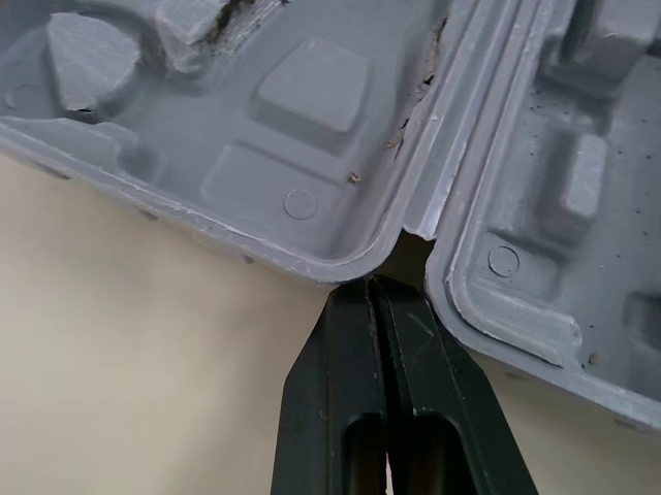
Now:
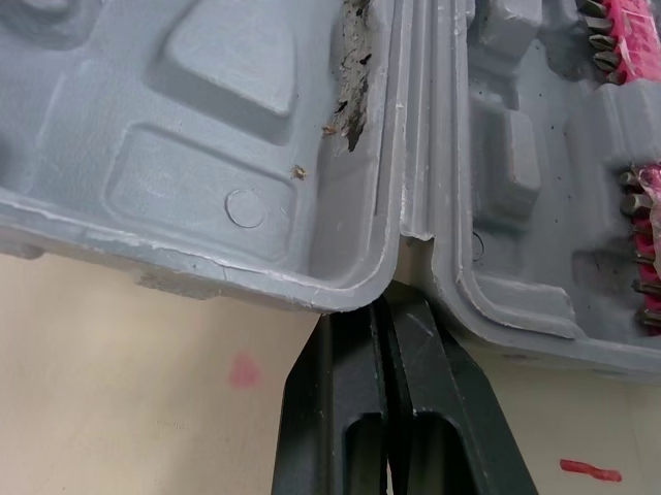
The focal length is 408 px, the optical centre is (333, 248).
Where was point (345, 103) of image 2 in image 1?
moved
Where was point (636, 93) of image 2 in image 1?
out of view
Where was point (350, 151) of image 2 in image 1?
moved
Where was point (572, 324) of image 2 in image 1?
moved
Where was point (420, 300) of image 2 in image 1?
on the gripper
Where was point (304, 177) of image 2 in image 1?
moved
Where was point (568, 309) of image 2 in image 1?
moved
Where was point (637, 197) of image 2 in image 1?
out of view
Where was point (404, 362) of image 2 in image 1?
on the gripper
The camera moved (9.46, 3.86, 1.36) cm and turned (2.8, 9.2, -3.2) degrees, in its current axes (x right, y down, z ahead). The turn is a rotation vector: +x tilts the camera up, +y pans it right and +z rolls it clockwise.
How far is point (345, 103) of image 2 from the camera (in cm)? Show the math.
In image 1: it moved, so can't triangulate
Depth ≈ 9.8 cm
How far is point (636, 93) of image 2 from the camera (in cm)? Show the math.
In image 1: out of view, so can't triangulate
Depth ≈ 11.8 cm
